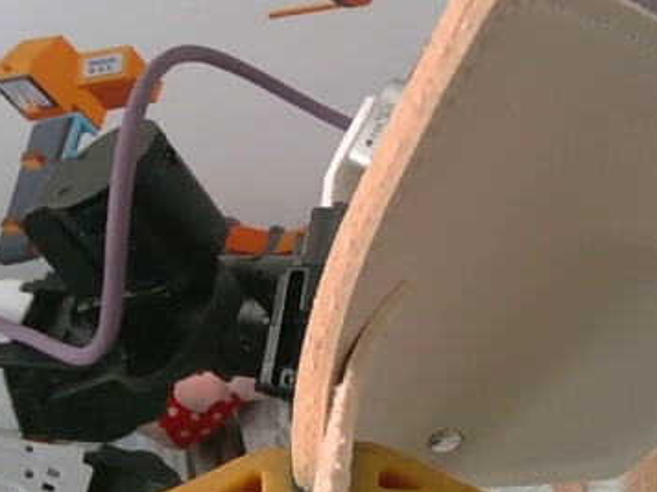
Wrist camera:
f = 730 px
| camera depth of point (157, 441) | 65.8 cm |
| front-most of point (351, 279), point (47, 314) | Point (351, 279) |
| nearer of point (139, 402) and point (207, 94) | Point (139, 402) |
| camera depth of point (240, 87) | 69.5 cm |
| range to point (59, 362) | 33.1 cm |
